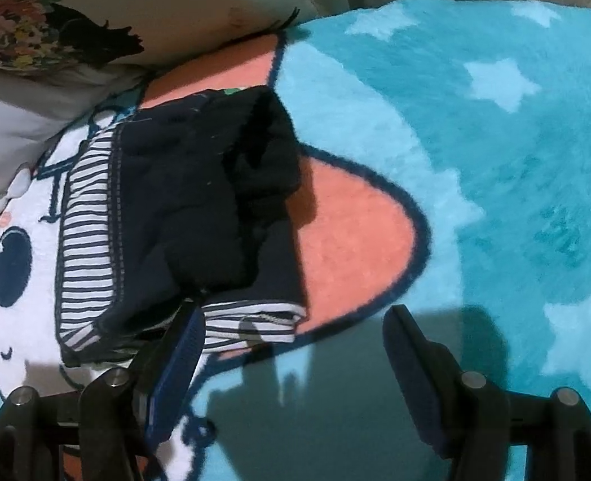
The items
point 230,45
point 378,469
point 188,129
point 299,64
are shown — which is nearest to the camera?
point 378,469

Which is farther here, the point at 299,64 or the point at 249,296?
the point at 299,64

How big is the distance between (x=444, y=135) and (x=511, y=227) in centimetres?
6.9

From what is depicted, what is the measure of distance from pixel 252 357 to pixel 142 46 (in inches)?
9.95

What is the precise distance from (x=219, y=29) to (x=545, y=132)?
25.9 cm

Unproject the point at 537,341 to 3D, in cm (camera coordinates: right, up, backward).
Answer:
(11.8, -5.1, -13.4)

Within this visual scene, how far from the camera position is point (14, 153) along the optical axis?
0.274 m

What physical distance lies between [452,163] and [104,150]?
0.207m

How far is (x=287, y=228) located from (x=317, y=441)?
110 millimetres

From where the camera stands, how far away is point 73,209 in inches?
6.82

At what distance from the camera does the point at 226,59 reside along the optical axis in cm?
26.1

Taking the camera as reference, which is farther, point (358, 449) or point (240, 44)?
point (240, 44)

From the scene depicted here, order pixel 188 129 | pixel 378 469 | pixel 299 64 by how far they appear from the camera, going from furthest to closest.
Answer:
pixel 299 64
pixel 188 129
pixel 378 469

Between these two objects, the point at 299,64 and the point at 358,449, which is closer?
the point at 358,449

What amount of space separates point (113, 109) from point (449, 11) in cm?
32.1

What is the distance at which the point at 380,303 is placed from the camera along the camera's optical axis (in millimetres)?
168

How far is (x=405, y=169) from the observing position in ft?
0.624

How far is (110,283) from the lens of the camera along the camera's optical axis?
0.545 feet

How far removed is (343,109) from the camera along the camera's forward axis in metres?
0.214

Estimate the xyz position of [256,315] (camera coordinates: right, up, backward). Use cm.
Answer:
(-1.9, -3.6, -16.4)

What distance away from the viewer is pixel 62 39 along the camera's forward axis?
0.619 ft

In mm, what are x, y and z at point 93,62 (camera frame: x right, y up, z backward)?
(-183, 157, -243)

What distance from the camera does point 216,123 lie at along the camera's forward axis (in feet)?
0.525
